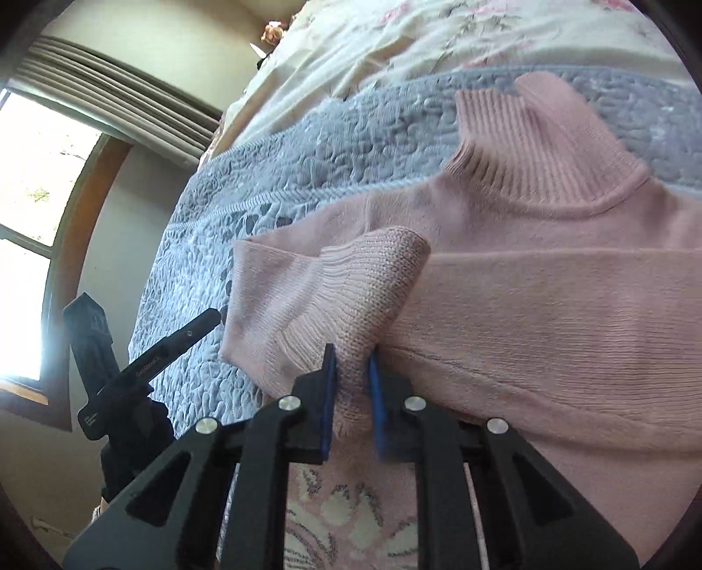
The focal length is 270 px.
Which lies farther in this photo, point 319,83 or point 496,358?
point 319,83

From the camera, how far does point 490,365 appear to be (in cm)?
15.1

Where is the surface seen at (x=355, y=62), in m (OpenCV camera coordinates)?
(0.005, -0.370, 0.326)

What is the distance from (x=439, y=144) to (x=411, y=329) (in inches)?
7.36

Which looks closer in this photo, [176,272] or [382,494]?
[382,494]

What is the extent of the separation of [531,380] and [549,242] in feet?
0.315

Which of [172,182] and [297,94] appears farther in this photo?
[172,182]

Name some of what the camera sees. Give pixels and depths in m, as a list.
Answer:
- ribbed high collar (549, 145): 0.159 m

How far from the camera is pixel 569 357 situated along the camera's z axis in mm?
121

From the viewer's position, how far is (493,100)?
196mm

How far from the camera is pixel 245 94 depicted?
0.640 m

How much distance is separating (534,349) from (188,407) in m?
0.410

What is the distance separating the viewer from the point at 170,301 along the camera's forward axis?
46.9cm

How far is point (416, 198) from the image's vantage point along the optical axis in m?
0.221

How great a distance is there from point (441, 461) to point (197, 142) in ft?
4.434

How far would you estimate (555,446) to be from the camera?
10.6cm

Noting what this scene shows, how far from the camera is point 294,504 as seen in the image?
178mm

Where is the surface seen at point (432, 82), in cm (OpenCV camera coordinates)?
(9.4, -24.0, 23.7)
